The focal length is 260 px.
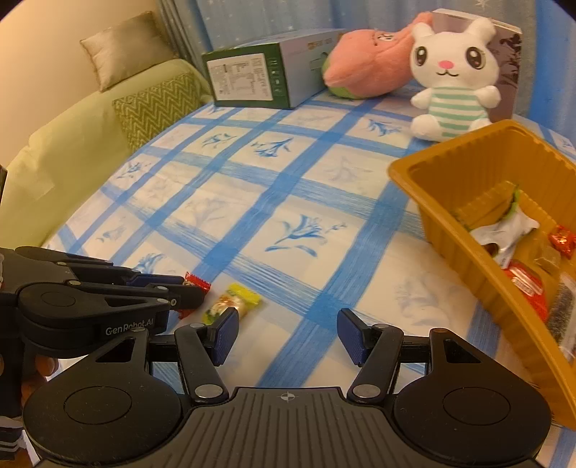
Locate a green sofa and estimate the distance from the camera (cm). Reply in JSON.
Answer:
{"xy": [72, 151], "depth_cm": 87.7}

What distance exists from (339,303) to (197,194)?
0.723 feet

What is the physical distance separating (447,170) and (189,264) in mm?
250

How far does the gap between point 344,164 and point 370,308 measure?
0.585ft

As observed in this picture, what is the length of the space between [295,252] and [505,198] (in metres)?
0.24

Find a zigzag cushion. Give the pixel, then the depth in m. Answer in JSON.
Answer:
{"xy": [158, 104], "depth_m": 0.962}

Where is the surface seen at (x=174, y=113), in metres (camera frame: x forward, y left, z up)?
(1.014, 0.499, 0.603)

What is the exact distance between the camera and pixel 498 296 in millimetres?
132

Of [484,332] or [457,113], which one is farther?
[457,113]

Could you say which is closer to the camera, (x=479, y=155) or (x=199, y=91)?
(x=479, y=155)

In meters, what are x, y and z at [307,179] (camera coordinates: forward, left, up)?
(0.292, -0.023, 0.078)

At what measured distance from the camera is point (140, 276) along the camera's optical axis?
18.4 centimetres

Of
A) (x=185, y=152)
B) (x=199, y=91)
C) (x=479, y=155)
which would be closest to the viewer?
(x=479, y=155)

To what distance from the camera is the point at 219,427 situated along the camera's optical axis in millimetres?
45

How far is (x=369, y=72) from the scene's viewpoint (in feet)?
1.14

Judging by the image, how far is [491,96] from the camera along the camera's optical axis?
0.21m

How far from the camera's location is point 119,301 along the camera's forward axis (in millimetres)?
116

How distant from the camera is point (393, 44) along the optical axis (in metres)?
0.31

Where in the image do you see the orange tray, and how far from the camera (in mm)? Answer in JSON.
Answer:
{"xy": [464, 248], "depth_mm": 130}

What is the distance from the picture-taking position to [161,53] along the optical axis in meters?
1.01
